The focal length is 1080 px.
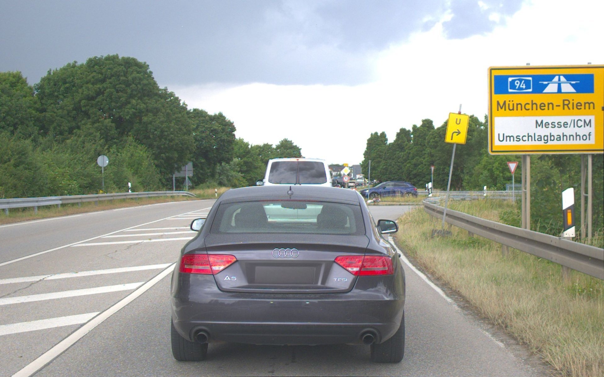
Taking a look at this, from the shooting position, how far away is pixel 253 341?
745 cm

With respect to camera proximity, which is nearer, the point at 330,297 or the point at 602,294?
the point at 330,297

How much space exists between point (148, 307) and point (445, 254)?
7.25 m

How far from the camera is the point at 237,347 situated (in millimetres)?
7524

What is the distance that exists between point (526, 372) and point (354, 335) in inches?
65.2

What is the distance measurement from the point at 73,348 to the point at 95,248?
12202 millimetres

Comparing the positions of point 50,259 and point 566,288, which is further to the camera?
point 50,259

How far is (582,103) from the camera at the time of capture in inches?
717

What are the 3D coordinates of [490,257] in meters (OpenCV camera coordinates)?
(2.90, 1.10, 16.40)

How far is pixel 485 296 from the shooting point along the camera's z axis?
40.0 feet

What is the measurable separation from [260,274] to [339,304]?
582mm

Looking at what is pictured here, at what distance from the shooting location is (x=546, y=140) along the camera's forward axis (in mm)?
18250

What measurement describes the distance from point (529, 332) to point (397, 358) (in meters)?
2.04

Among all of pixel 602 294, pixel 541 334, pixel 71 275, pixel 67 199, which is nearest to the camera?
pixel 541 334

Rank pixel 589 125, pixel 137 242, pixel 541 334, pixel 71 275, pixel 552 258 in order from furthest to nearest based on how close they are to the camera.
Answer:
pixel 137 242
pixel 589 125
pixel 71 275
pixel 552 258
pixel 541 334

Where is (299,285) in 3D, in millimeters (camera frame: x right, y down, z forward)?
(-6, 695, 7474)

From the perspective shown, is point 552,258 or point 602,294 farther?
point 552,258

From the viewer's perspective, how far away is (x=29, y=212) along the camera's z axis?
124 ft

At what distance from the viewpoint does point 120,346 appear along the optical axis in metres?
9.45

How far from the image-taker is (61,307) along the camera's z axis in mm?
12059

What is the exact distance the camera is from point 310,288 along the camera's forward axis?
7.62m

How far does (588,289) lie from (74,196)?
3460cm

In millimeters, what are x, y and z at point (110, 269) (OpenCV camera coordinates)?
(-2949, 1314, 16821)
